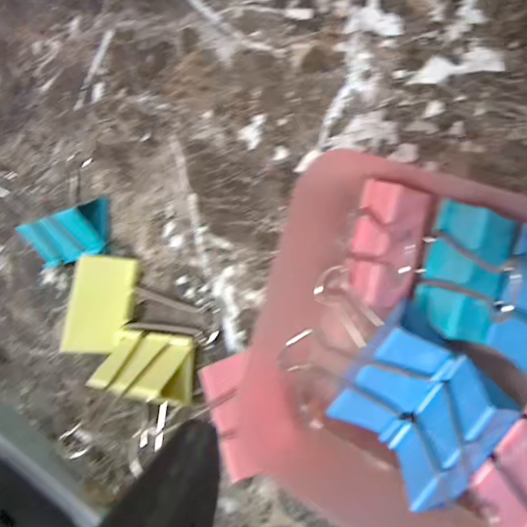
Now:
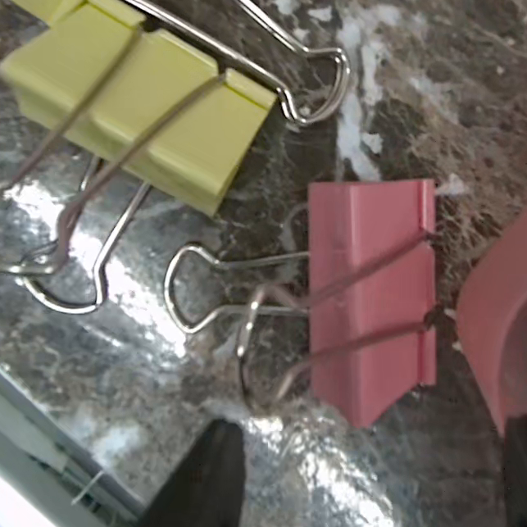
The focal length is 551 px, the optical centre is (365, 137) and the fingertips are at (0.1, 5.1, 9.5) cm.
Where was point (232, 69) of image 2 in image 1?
[172, 335]
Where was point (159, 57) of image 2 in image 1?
[144, 347]
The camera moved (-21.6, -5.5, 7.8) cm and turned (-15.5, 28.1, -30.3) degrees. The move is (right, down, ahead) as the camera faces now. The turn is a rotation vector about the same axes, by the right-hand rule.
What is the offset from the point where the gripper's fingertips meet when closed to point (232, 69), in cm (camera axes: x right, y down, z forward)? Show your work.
In image 1: (172, 335)
Lens distortion: small
With the camera's turn undone = (172, 335) rotated by (15.5, -28.1, 30.3) degrees = (-277, -28)
Parallax in x = -277 - 232 = -509 px
Pixels from centre = -277 - 365 = -642 px
Depth = (focal length * move right - pixels from centre * move ahead) / parallax = (551 * (-21.6) - (-642) * 7.8) / (-509) = (-11901.6 - (-5007.6)) / (-509) = -6894 / (-509) = 13.5 cm
Right of the camera = (x - centre x) * depth / focal length = (232 - 365) * 13.5 / 551 = -3.3 cm
Down from the camera = (y - centre y) * depth / focal length = (69 - 137) * 13.5 / 551 = -1.7 cm
Offset = (right, down, depth) - fingertips = (-3.3, -1.7, 13.5) - (0.1, 5.1, 9.5) = (-3.4, -6.8, 4.0) cm
Would closing now pinch that exact spot? no
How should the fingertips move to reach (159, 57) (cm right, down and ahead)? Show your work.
In image 1: (144, 347)
Lens distortion: small
With the camera's turn undone = (144, 347) rotated by (15.5, -28.1, 30.3) degrees = (-339, -36)
Parallax in x = -339 - 159 = -498 px
Pixels from centre = -339 - 365 = -704 px
Depth = (focal length * move right - pixels from centre * move ahead) / parallax = (551 * (-21.6) - (-704) * 7.8) / (-498) = (-11901.6 - (-5491.2)) / (-498) = -6410.4 / (-498) = 12.9 cm
Right of the camera: about -4.8 cm
Down from the camera: about -1.7 cm
Offset = (right, down, depth) - fingertips = (-4.8, -1.7, 12.9) - (0.1, 5.1, 9.5) = (-4.9, -6.8, 3.4) cm
Would closing now pinch that exact spot? no
